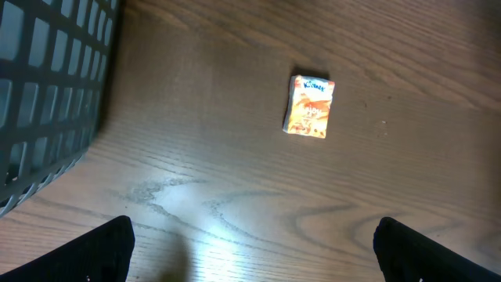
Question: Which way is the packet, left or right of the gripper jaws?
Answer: The packet? right.

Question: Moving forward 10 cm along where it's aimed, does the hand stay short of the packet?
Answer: Yes

